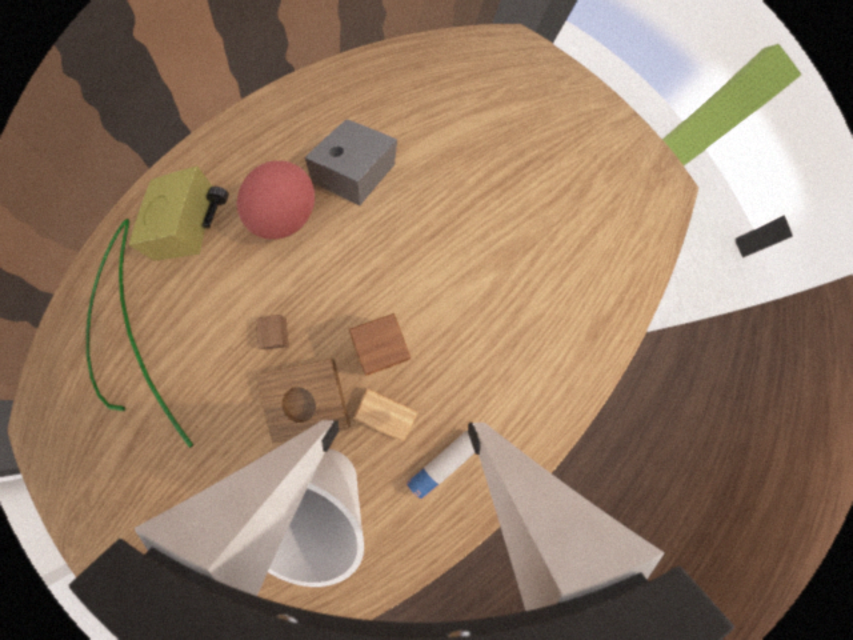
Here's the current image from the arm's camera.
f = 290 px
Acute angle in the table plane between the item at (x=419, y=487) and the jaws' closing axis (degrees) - 41 degrees
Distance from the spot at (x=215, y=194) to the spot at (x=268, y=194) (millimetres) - 99 mm
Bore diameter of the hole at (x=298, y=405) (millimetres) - 27 mm
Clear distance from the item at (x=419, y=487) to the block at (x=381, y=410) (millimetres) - 28 mm
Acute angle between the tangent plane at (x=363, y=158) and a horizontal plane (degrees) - 0 degrees
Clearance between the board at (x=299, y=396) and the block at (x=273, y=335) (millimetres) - 18 mm
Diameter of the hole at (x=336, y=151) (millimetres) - 14 mm
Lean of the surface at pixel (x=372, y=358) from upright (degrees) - 90 degrees
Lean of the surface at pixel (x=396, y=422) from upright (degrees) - 90 degrees
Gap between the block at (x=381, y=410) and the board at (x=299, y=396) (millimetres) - 5 mm
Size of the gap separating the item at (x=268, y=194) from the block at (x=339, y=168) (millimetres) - 13 mm
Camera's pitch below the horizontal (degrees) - 76 degrees
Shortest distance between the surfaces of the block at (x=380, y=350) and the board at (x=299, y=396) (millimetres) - 20 mm
